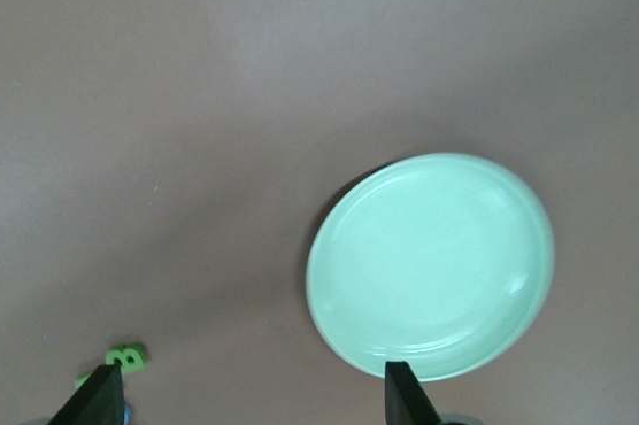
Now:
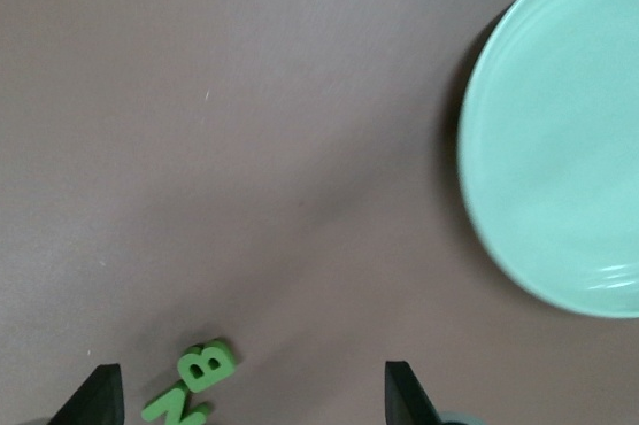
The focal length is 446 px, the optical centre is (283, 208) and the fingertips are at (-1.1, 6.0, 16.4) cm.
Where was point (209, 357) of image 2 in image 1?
[128, 355]
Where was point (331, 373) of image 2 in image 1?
[209, 378]
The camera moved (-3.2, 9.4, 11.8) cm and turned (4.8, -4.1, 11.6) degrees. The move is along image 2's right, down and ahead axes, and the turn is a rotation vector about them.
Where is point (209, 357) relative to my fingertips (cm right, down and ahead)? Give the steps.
Same point in image 1: (128, 355)
Lens distortion: small
Without the rotation = (128, 355) rotated by (-4.8, 4.1, -11.6) degrees = (195, 420)
Parallax in y = 420 − 357 = 63 px
Pixels from centre = 420 − 208 = 212 px
Depth = (focal length × move down − pixels from centre × move ahead) ÷ parallax = (446 × 9.4 − 212 × 11.8) ÷ 63 = (4192.4 − 2501.6) ÷ 63 = 1690.8 ÷ 63 = 26.8 cm
Right of the camera = (x − centre x) × depth ÷ focal length = (209 − 283) × 26.8 ÷ 446 = -4.4 cm
Down from the camera = (y − centre y) × depth ÷ focal length = (357 − 208) × 26.8 ÷ 446 = 9.0 cm
Offset = (right, down, depth) − fingertips = (-4.4, 9.0, 26.8) − (-1.1, 6.0, 16.4) = (-3.3, 3.0, 10.4) cm
Between the fingers? no
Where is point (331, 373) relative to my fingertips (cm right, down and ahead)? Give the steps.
Same point in image 1: (209, 378)
Lens distortion: small
Without the rotation = (209, 378) rotated by (-4.8, 4.1, -11.6) degrees = (280, 429)
Parallax in y = 429 − 373 = 56 px
Pixels from centre = 429 − 208 = 221 px
Depth = (focal length × move down − pixels from centre × move ahead) ÷ parallax = (446 × 9.4 − 221 × 11.8) ÷ 56 = (4192.4 − 2607.8) ÷ 56 = 1584.6 ÷ 56 = 28.3 cm
Right of the camera = (x − centre x) × depth ÷ focal length = (331 − 283) × 28.3 ÷ 446 = 3.0 cm
Down from the camera = (y − centre y) × depth ÷ focal length = (373 − 208) × 28.3 ÷ 446 = 10.5 cm
Offset = (right, down, depth) − fingertips = (3.0, 10.5, 28.3) − (-1.1, 6.0, 16.4) = (4.1, 4.5, 11.9) cm
Between the fingers? no
